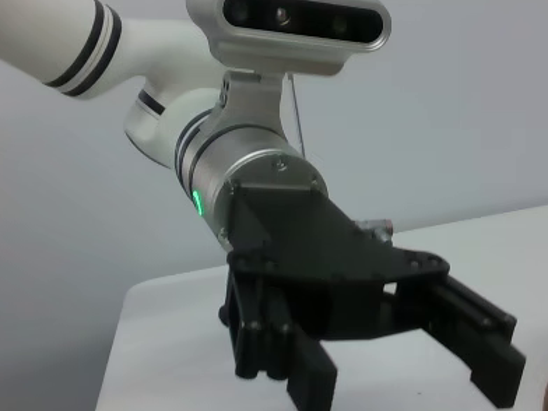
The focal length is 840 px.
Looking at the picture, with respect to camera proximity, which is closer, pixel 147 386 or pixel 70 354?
pixel 147 386

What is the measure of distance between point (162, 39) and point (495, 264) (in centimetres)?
34.5

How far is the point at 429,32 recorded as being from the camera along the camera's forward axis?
81.3cm

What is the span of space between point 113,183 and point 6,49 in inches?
14.35

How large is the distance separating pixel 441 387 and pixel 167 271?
41.3 cm

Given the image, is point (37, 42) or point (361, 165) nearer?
point (37, 42)

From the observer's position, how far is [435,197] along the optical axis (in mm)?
852

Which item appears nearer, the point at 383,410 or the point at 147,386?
the point at 383,410

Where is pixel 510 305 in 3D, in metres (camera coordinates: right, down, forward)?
(0.171, 0.072, 0.606)

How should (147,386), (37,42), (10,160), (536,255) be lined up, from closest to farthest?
(37,42), (147,386), (536,255), (10,160)

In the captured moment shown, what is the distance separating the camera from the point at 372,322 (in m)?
0.336

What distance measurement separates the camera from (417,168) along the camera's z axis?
84.3cm

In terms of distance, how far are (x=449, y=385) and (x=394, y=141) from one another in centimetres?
37.7

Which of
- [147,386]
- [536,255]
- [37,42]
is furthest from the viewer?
[536,255]

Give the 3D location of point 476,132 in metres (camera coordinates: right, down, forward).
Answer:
(0.202, -0.074, 0.839)

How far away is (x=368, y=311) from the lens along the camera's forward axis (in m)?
0.333

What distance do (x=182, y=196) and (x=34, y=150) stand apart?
145 millimetres

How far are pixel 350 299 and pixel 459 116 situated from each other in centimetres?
54.5

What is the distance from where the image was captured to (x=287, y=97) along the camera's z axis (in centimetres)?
81.8

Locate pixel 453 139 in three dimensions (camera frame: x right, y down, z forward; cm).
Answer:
(18.0, -6.7, 83.9)

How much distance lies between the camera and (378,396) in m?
0.500

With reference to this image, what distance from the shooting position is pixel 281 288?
0.325 meters

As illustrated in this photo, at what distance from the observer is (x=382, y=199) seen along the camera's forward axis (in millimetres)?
848
